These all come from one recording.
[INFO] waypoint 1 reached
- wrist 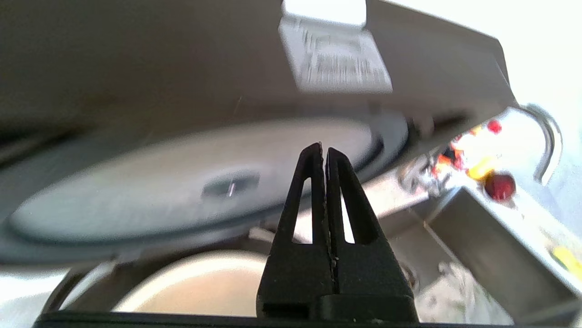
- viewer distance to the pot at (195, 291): 0.285 meters
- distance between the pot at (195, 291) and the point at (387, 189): 0.608 meters
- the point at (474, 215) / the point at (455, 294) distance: 0.245 meters
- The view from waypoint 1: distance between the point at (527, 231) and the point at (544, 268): 0.104 meters
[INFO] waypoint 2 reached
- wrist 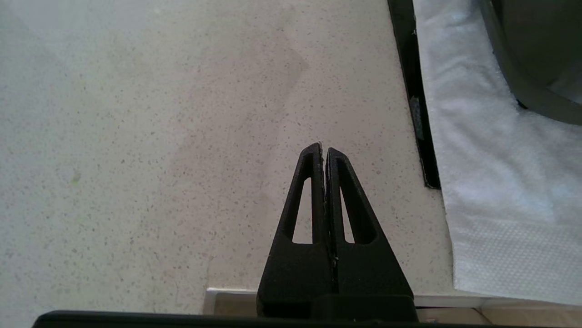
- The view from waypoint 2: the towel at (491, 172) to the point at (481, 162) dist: 0.014 meters
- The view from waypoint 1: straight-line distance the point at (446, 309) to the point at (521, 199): 0.424 meters
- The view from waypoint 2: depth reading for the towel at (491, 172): 0.306 meters
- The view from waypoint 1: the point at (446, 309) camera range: 0.818 meters
